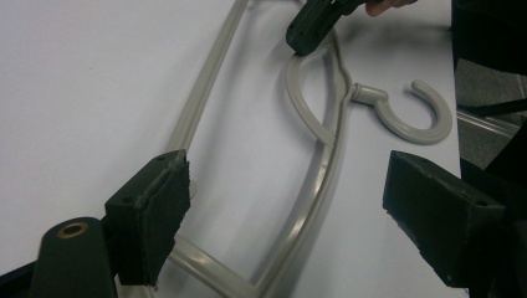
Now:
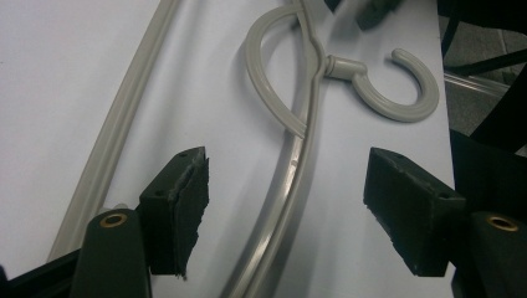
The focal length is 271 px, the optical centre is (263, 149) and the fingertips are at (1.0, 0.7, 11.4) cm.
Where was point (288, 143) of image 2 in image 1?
[319, 151]
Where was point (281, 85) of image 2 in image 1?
[314, 104]
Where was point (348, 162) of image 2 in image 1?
[369, 171]
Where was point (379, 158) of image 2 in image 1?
[402, 162]
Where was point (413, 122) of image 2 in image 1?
[427, 144]
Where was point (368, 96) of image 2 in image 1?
[388, 119]
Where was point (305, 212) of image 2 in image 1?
[329, 211]
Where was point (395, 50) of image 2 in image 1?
[415, 81]
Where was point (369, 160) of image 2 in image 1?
[390, 166]
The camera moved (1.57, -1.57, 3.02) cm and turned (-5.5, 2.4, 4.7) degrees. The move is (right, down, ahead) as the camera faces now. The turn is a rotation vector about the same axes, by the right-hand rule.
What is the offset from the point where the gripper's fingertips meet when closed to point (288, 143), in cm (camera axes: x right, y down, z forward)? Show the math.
In image 1: (319, 151)
Lens distortion: small
With the camera's turn undone = (319, 151) rotated by (5.5, -2.4, -4.7) degrees = (306, 121)
Parallax in y = 121 − 143 = -22 px
Pixels from centre = 121 − 149 = -28 px
Depth = (focal length × move down − pixels from centre × move ahead) ÷ parallax = (271 × (-1.57) − (-28) × 3.02) ÷ (-22) = (-425.47 − (-84.56)) ÷ (-22) = -340.91 ÷ (-22) = 15.5 cm
Right of the camera = (x − centre x) × depth ÷ focal length = (288 − 263) × 15.5 ÷ 271 = 1.4 cm
Down from the camera = (y − centre y) × depth ÷ focal length = (143 − 149) × 15.5 ÷ 271 = -0.3 cm
Offset = (right, down, depth) − fingertips = (1.4, -0.3, 15.5) − (1.0, 0.7, 11.4) = (0.4, -1.0, 4.1) cm
Between the fingers? no
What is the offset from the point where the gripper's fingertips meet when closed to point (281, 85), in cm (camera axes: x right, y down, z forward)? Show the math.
In image 1: (314, 104)
Lens distortion: small
With the camera's turn undone = (314, 104) rotated by (5.5, -2.4, -4.7) degrees = (298, 74)
Parallax in x = 298 − 281 = 17 px
Pixels from centre = 298 − 263 = 35 px
Depth = (focal length × move right − pixels from centre × move ahead) ÷ parallax = (271 × 1.57 − 35 × 3.02) ÷ 17 = (425.47 − 105.7) ÷ 17 = 319.77 ÷ 17 = 18.8 cm
Right of the camera = (x − centre x) × depth ÷ focal length = (281 − 263) × 18.8 ÷ 271 = 1.2 cm
Down from the camera = (y − centre y) × depth ÷ focal length = (85 − 149) × 18.8 ÷ 271 = -4.4 cm
Offset = (right, down, depth) − fingertips = (1.2, -4.4, 18.8) − (1.0, 0.7, 11.4) = (0.2, -5.1, 7.4) cm
Between the fingers? no
